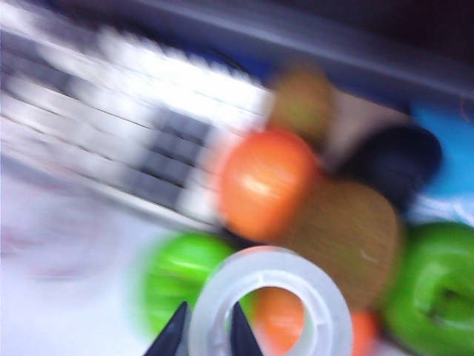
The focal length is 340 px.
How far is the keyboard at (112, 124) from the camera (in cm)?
31.6
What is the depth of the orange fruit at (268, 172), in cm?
23.1
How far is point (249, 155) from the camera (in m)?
0.222
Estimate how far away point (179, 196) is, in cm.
26.7
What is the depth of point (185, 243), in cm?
22.3
